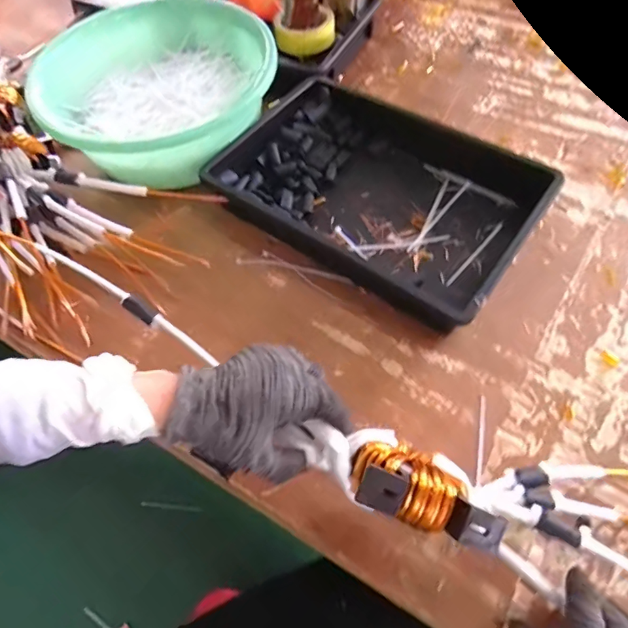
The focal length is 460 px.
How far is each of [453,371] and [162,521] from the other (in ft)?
2.945

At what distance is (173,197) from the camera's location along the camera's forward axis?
0.559 m

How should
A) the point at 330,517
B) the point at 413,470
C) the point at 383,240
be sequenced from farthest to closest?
1. the point at 383,240
2. the point at 330,517
3. the point at 413,470

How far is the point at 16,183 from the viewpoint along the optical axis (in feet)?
1.781

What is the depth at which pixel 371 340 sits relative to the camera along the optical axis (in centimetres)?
50.5

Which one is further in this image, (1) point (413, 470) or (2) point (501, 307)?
(2) point (501, 307)

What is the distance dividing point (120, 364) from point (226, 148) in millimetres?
352

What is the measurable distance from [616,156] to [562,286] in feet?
0.791

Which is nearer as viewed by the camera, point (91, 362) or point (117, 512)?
point (91, 362)

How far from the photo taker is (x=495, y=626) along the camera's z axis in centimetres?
36.4

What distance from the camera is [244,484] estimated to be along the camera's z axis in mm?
429

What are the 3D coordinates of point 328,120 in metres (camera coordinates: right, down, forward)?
(0.021, -0.272, 0.649)

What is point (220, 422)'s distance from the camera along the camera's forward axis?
0.322 m

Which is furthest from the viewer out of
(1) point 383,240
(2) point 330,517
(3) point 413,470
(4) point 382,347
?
(1) point 383,240

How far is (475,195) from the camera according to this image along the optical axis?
59.7cm

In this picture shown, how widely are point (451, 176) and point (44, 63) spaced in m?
0.557

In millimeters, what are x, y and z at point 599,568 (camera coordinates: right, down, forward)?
(237, 211, 383)

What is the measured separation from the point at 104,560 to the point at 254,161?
0.953m

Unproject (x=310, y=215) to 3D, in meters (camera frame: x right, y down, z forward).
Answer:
(-0.005, -0.126, 0.589)

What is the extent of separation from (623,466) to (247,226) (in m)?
0.474

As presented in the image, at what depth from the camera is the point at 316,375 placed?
37.4 centimetres

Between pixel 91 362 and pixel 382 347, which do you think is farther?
pixel 382 347

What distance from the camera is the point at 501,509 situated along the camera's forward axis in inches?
14.03
